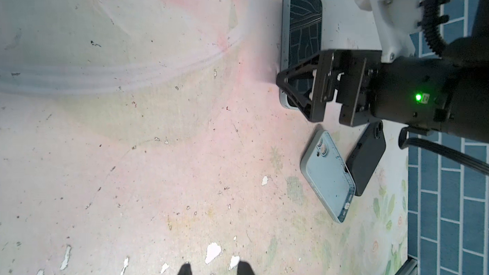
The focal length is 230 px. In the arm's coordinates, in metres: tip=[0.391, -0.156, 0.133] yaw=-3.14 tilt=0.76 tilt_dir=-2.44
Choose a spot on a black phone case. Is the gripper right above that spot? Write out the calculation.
Black phone case: pixel (366, 155)
Spot straight below the gripper: (124, 204)
Error right in the picture ≈ 0.431 m
Error up in the picture ≈ 0.019 m
Picture right, in the arm's axes = (cos(yaw), sin(yaw)) = (cos(-3.14), sin(-3.14)) = (-1.000, -0.002)
Picture up, in the arm's axes = (-sin(yaw), cos(yaw)) = (0.002, -1.000)
Move = error right * picture right + error up * picture up = 0.431 * (-1.000, -0.002) + 0.019 * (0.002, -1.000) = (-0.431, -0.020) m
Goal = tip + move = (0.391, -0.156) + (-0.431, -0.020) = (-0.040, -0.176) m
Distance to move = sqrt((-0.431)^2 + (-0.020)^2) = 0.431 m
Lined up (within 0.02 m)? 0.431 >= 0.02, so no
